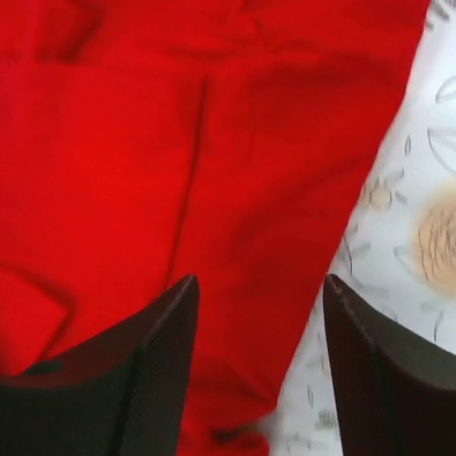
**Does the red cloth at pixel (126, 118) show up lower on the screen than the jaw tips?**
No.

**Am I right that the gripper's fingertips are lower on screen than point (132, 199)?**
Yes.

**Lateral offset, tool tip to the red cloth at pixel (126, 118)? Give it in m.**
Roughly 0.056 metres to the left for the red cloth at pixel (126, 118).

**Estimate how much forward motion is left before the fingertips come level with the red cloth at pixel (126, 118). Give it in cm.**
Around 7.3 centimetres forward.

